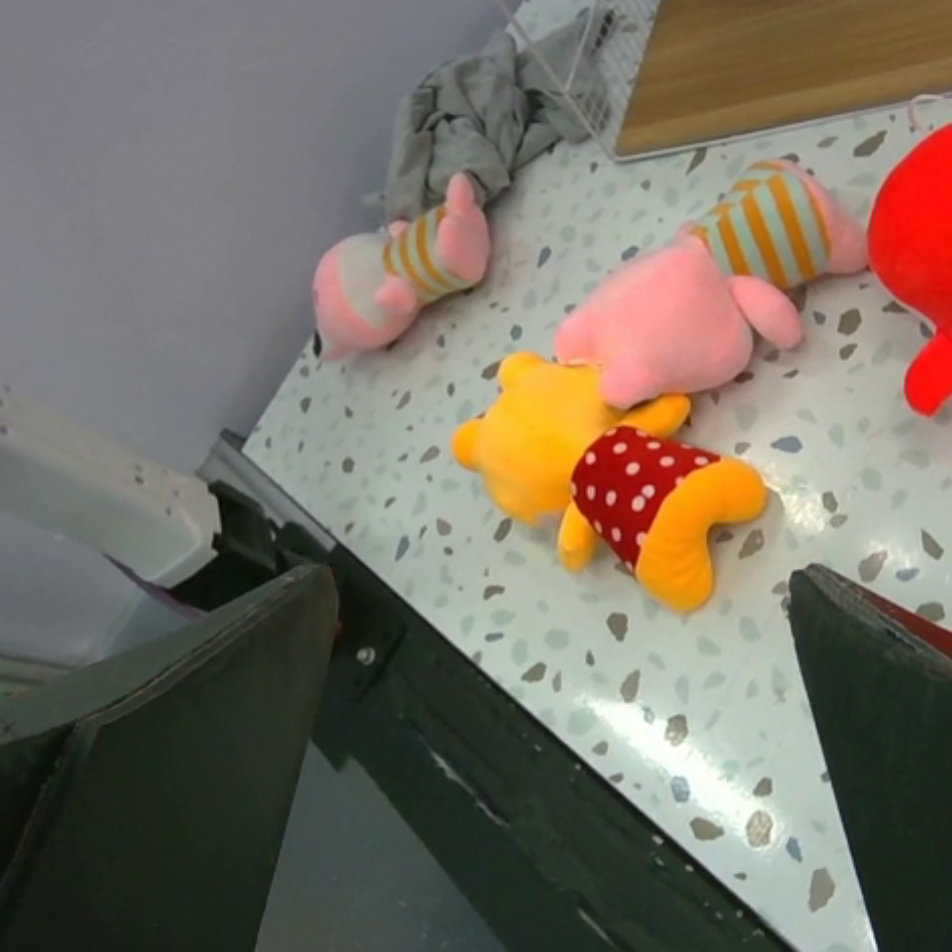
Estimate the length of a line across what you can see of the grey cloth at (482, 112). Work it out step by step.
Real size: about 11.0 cm
Opposite edges: (449, 62), (519, 166)
Apparent size = sqrt((519 - 449)^2 + (166 - 62)^2) = 125 px
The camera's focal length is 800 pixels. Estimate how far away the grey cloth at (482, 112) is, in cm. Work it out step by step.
Depth = focal length * real size / apparent size = 800 * 11.0 / 125 = 70.4 cm
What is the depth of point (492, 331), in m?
0.682
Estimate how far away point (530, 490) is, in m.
0.507
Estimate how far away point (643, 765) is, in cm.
46.9
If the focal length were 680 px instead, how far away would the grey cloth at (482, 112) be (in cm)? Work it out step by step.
Depth = focal length * real size / apparent size = 680 * 11.0 / 125 = 59.8 cm
